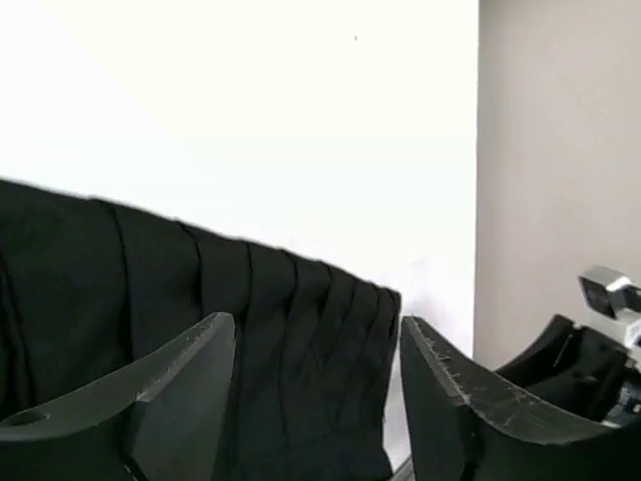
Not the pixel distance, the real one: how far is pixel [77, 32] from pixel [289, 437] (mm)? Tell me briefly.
A straight line from pixel [77, 32] to pixel [289, 437] would be 295 mm long.

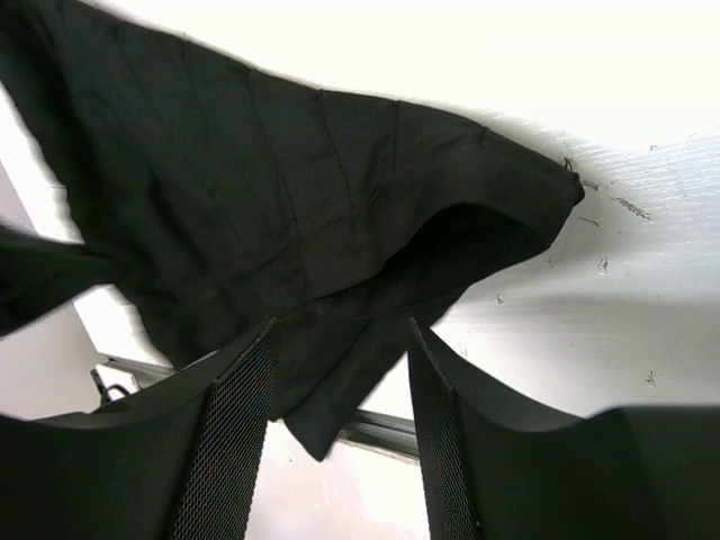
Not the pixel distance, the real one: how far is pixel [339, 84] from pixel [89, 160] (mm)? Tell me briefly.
A straight line from pixel [339, 84] to pixel [89, 160] would be 294 mm long.

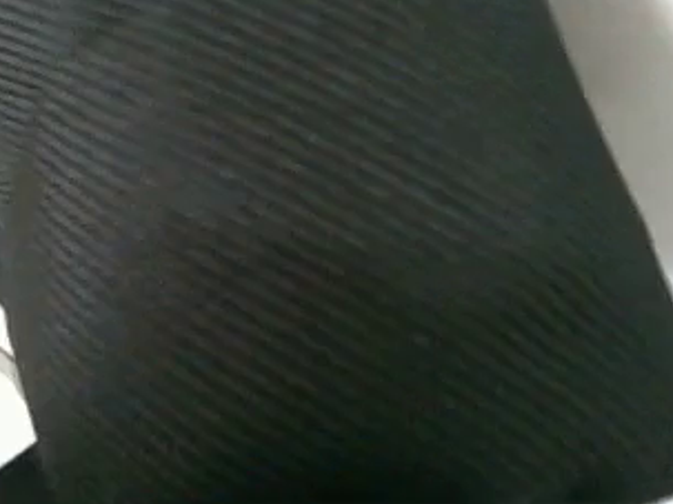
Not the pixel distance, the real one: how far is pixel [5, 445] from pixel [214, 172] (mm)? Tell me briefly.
A straight line from pixel [5, 445] to pixel [214, 172] would be 466 mm long.

